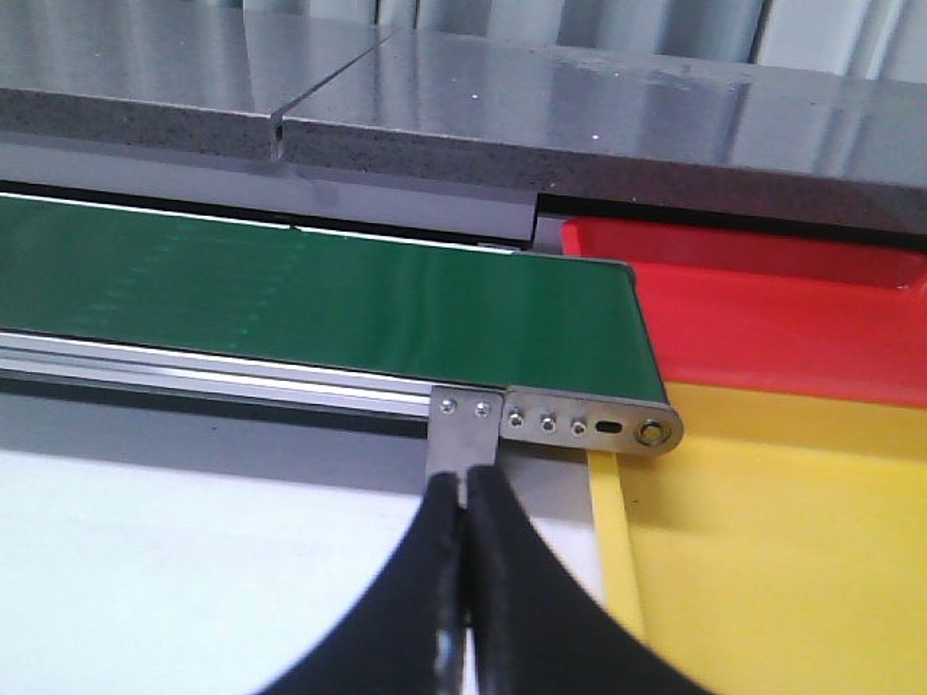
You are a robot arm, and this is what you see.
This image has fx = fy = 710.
Prompt: Looking at a transparency of this image from its reverse side, is the yellow tray at (764, 546) to the right or left?
Response: left

Prompt: Is the green conveyor belt at (94, 274) more or less of a hazard to an arm working on the right side of the view than to one on the left?
Response: less

